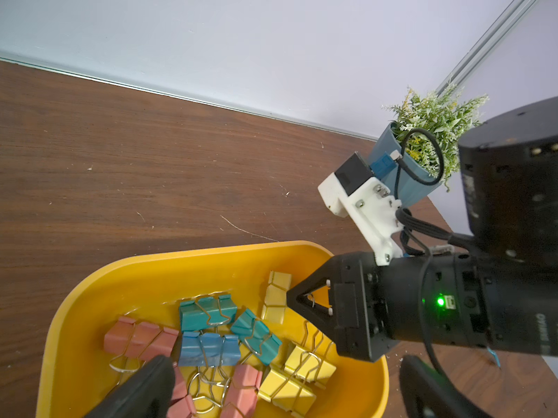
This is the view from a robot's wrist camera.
- how much further does the gripper need to advance to be level with the clips seen at x=224, y=347
[a] 4 cm
[b] 9 cm
[c] 3 cm
[d] 6 cm
- b
- The clips seen at x=224, y=347, left of the hand or right of it?
[a] left
[b] right
- a
